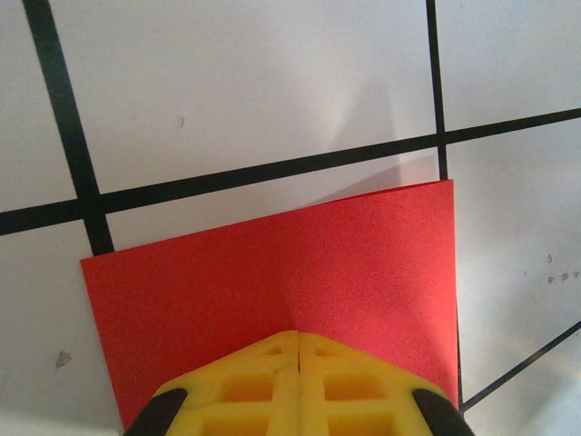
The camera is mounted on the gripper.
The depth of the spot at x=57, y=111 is 2.6 inches.
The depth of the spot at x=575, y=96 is 5.9 inches.
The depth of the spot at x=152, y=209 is 2.9 inches.
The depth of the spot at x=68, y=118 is 2.6 inches.
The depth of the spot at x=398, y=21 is 4.0 inches.
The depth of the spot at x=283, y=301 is 3.5 inches.
